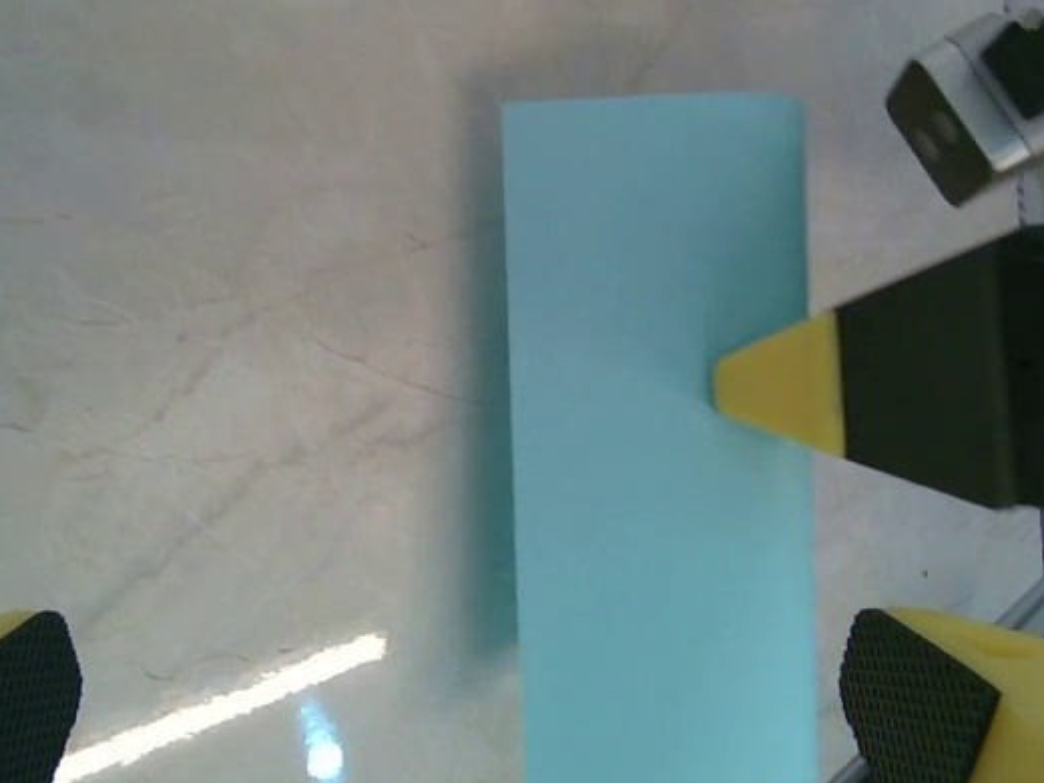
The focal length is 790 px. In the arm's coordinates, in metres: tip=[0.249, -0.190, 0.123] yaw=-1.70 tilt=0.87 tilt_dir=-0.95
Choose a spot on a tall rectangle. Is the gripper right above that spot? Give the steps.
Tall rectangle: pixel (653, 450)
Spot straight below the gripper: (137, 548)
Error right in the image: about 0.121 m
Error up in the image: about 0.019 m
Image right, in the arm's axes = (cos(yaw), sin(yaw)) = (cos(-1.70), sin(-1.70)) = (-0.129, -0.992)
Image up, in the arm's axes = (-sin(yaw), cos(yaw)) = (0.992, -0.129)
Move = error right * image right + error up * image up = 0.121 * (-0.129, -0.992) + 0.019 * (0.992, -0.129) = (0.003, -0.122) m
New position = tip + move = (0.249, -0.190) + (0.003, -0.122) = (0.252, -0.312) m
Distance to move = sqrt(0.003^2 + (-0.122)^2) = 0.122 m
Lined up (within 0.02 m)? 0.122 >= 0.02, so no
